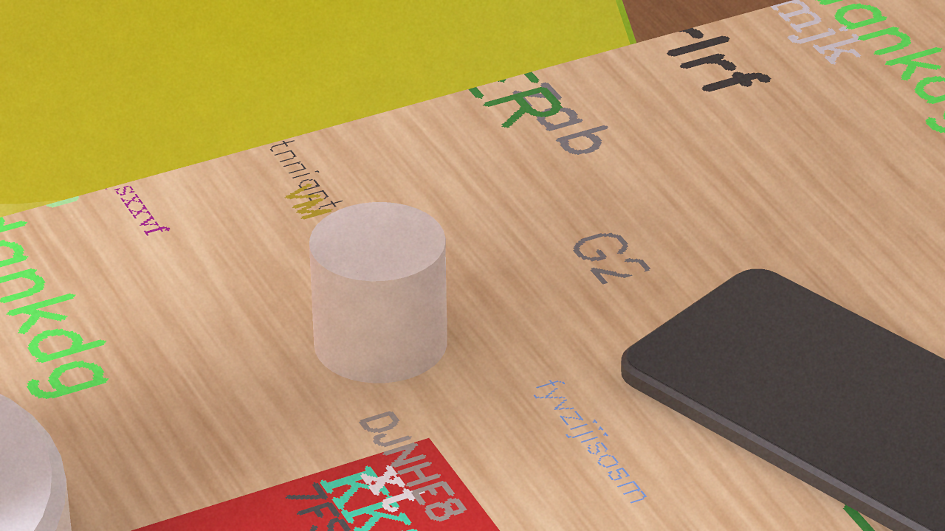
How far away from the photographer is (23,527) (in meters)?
1.03

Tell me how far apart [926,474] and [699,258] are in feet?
0.47

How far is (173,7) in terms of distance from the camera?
2243 millimetres

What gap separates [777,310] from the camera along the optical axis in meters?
1.16

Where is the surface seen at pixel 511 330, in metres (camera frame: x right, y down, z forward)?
(0.013, 0.022, 1.164)

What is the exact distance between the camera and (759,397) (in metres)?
1.12

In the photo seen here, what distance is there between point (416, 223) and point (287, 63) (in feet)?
3.46

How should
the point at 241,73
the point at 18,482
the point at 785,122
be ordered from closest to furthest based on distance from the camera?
the point at 18,482, the point at 785,122, the point at 241,73

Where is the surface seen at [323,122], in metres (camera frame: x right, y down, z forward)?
(-0.091, -0.088, 2.132)

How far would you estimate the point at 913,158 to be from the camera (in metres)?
1.24

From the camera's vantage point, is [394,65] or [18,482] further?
[394,65]

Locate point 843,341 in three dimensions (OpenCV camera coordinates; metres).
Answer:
(0.122, 0.025, 1.144)

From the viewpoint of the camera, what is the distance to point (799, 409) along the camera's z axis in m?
1.11

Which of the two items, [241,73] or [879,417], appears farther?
[241,73]

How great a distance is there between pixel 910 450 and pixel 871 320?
0.263 ft

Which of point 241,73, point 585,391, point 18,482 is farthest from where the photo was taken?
point 241,73

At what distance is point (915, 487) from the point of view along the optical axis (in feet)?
3.55

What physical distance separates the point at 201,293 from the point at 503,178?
124 millimetres

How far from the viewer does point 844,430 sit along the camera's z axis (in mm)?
1106

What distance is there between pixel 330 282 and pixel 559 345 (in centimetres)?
8.5

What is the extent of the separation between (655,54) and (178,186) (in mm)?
193

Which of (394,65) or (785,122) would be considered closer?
(785,122)

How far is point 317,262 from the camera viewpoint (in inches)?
44.37
